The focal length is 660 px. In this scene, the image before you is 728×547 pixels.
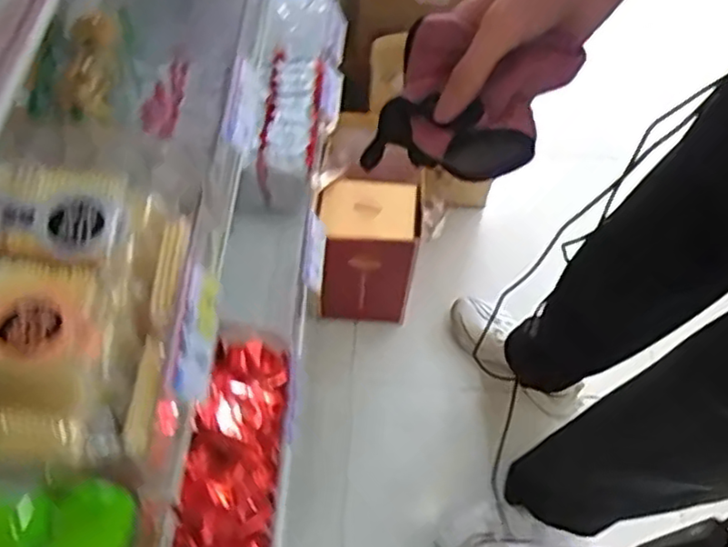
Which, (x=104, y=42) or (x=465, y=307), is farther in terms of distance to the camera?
(x=465, y=307)

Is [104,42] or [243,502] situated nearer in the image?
[243,502]

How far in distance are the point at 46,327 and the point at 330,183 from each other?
69.2 centimetres

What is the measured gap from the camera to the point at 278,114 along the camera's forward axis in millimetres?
921

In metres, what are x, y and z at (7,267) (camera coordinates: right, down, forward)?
(-0.254, -0.004, 0.470)

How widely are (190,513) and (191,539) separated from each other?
0.022 metres

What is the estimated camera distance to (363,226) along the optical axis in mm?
1063

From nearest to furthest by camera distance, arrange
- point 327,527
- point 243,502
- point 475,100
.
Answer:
point 475,100 → point 243,502 → point 327,527

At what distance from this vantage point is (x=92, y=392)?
1.491ft

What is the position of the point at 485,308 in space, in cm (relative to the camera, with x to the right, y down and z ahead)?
(23.7, 6.8, 128.2)

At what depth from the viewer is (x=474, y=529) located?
1.077 meters

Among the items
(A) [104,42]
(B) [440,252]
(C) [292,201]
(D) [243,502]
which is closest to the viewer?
(D) [243,502]

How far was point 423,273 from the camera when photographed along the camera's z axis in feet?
4.453

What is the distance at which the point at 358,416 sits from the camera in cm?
127.8

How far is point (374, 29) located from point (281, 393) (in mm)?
780

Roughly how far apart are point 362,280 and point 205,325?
659 millimetres

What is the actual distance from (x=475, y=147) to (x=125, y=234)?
0.294 metres

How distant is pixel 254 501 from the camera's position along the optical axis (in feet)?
2.187

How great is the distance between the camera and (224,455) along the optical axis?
658 mm

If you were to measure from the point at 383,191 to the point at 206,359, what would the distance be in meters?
0.653

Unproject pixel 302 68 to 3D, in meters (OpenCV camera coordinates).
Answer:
(-0.093, -0.308, 0.975)

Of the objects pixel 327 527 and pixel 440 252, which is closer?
pixel 327 527

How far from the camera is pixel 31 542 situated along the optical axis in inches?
15.68
